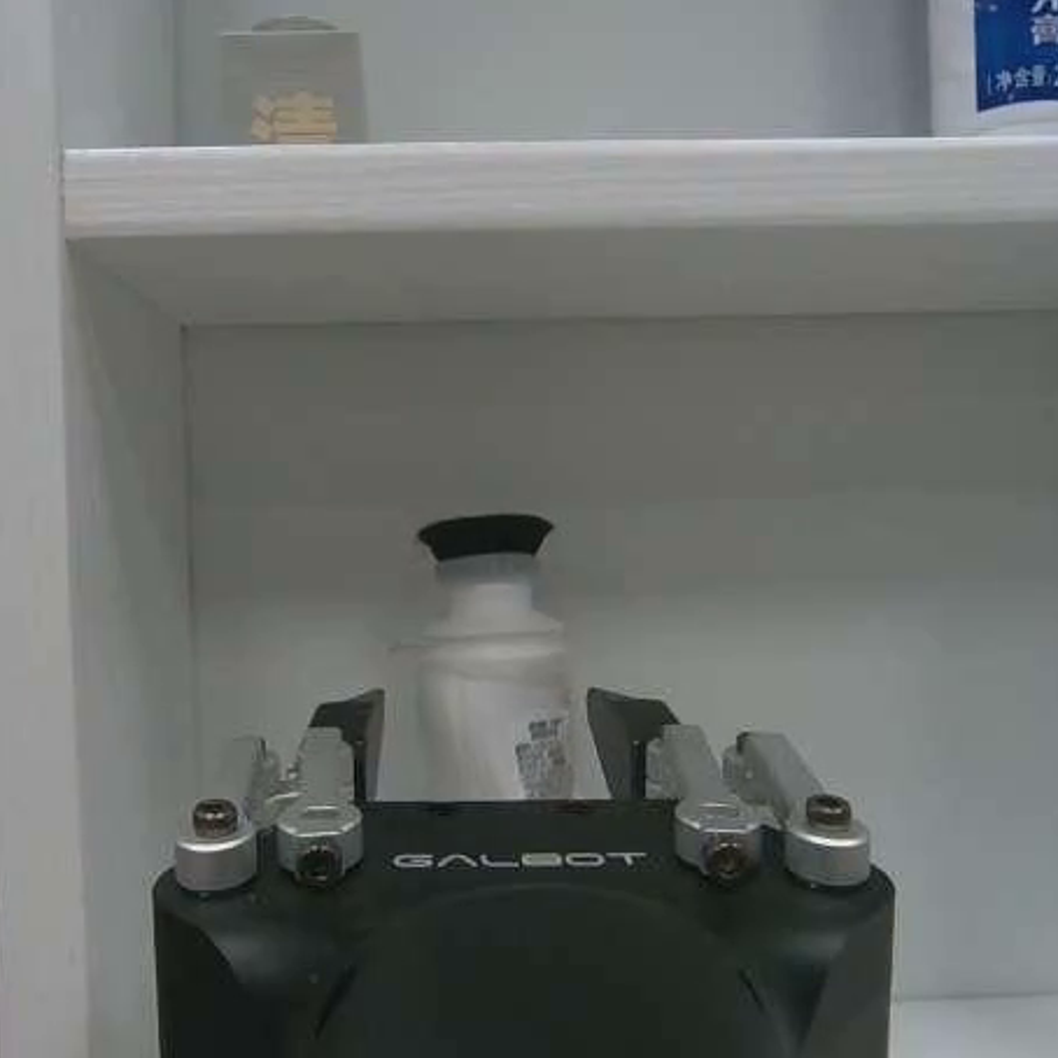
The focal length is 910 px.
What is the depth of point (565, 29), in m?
0.258
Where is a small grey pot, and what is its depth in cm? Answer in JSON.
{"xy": [294, 82], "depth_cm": 20.8}
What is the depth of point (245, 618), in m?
0.261
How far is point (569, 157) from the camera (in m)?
0.174
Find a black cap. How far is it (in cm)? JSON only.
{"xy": [485, 537], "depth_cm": 21.7}
